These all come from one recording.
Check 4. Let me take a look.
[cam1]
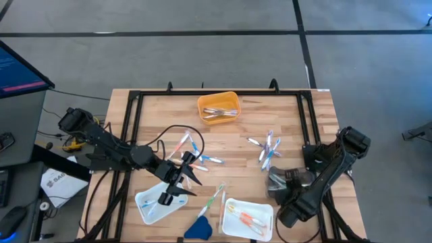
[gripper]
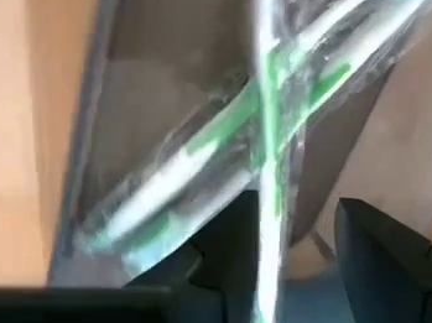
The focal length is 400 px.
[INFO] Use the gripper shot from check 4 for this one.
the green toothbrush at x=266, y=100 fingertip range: 6.5 centimetres
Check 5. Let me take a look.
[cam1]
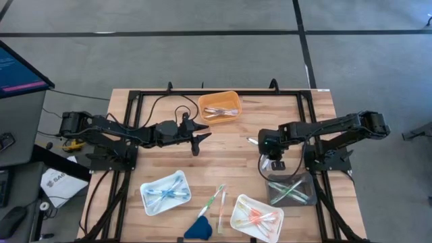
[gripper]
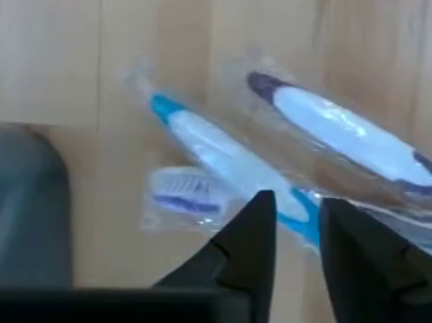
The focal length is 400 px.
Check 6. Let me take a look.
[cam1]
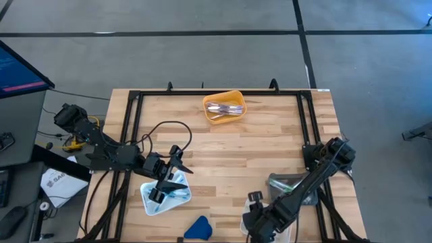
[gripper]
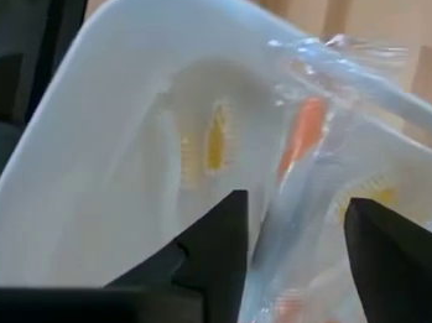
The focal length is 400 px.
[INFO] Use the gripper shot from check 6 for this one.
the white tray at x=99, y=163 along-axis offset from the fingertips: 5.4 centimetres
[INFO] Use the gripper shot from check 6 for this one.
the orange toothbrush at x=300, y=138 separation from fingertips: 5.9 centimetres
